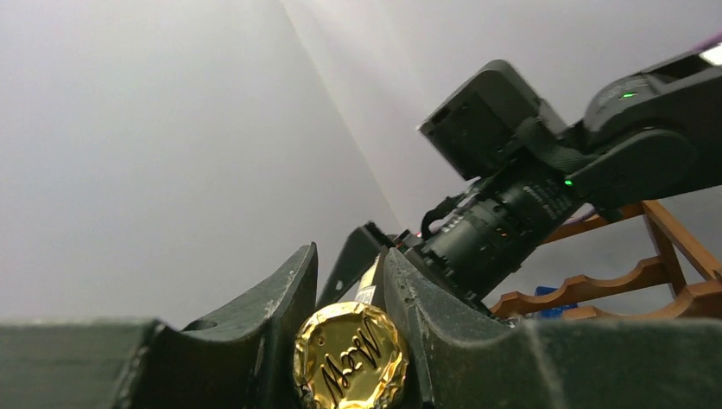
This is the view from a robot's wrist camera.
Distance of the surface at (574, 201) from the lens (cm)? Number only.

24.0

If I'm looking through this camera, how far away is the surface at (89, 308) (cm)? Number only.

54.2

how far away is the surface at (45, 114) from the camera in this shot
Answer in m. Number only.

0.549

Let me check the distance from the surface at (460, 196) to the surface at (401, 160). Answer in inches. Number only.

22.4

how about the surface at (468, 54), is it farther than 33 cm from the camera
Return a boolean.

true

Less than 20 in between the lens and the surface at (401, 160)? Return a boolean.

false

